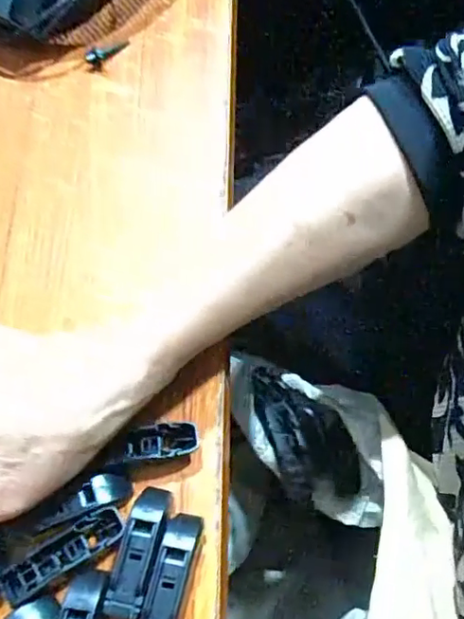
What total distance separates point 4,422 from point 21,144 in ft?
0.675

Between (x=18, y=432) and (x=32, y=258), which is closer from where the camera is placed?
(x=18, y=432)

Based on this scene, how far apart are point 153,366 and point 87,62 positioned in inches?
9.39

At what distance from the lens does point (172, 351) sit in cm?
25.0

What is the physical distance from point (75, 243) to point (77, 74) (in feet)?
0.404

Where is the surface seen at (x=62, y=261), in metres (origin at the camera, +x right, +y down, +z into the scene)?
(-0.092, -0.025, 0.338)

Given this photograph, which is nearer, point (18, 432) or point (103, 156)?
point (18, 432)

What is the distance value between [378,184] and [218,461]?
154 millimetres

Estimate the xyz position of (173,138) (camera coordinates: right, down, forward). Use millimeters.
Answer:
(-33, -103, 367)

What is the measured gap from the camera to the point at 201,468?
0.924 feet

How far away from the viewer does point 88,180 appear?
1.176ft

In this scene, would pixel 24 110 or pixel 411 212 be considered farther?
pixel 24 110

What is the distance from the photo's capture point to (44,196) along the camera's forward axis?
358 millimetres

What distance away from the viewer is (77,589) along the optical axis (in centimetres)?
25.1

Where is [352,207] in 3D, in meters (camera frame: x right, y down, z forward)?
(0.058, -0.048, 0.269)

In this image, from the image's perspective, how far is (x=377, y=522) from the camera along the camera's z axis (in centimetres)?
39.0

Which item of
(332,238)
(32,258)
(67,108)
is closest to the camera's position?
(332,238)

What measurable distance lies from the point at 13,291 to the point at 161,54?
182 millimetres

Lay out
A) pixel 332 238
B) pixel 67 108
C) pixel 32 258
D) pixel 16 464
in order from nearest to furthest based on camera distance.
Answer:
pixel 16 464 → pixel 332 238 → pixel 32 258 → pixel 67 108

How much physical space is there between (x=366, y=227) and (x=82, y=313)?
15.6 cm

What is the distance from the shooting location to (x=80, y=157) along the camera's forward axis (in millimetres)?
367

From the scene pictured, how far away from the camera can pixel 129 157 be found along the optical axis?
36.5 cm

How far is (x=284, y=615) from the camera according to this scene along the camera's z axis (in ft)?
1.572
